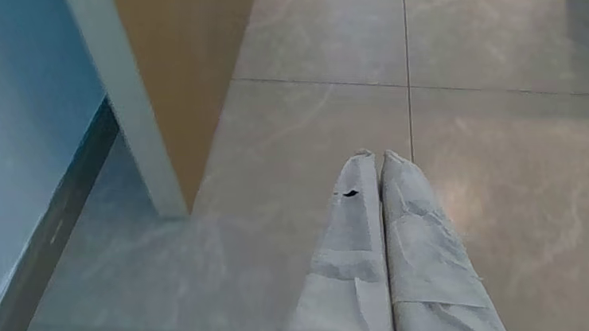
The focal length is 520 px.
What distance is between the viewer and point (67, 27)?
93.5 centimetres

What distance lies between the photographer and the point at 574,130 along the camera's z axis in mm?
1052

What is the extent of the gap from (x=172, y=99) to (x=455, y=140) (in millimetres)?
569

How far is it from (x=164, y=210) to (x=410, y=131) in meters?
0.516

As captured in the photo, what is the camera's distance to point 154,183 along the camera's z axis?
86.7 cm

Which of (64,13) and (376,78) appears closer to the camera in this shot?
(64,13)

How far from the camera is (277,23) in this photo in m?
1.366

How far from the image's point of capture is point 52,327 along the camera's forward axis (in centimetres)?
80.9

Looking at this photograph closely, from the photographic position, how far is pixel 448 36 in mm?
1301

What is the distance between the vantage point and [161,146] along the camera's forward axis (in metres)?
0.798

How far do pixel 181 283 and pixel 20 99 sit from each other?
374 millimetres

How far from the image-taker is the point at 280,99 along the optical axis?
1157 mm

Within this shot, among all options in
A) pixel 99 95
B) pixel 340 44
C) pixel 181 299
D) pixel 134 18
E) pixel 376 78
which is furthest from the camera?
pixel 340 44

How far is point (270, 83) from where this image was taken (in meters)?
1.198

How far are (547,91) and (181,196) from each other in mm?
834

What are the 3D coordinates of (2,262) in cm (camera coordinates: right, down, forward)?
(-42.8, 14.4, 77.6)

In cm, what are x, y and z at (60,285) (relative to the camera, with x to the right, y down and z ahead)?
(-38.4, 19.8, 86.0)

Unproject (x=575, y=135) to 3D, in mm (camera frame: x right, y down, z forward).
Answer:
(584, -62, 1045)

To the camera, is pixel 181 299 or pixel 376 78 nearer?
pixel 181 299

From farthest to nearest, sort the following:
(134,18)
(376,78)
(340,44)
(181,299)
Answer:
(340,44)
(376,78)
(181,299)
(134,18)

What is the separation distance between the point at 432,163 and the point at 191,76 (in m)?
0.481

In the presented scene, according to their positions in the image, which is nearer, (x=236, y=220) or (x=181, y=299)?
(x=181, y=299)
